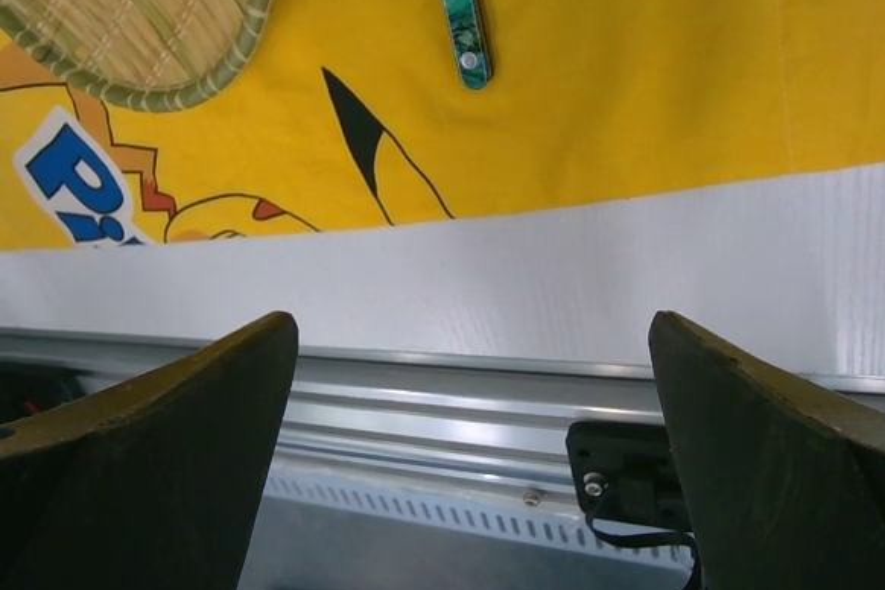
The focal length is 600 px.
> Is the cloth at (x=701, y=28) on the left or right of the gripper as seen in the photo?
Right
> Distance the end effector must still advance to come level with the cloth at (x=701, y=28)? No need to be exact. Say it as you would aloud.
Four inches
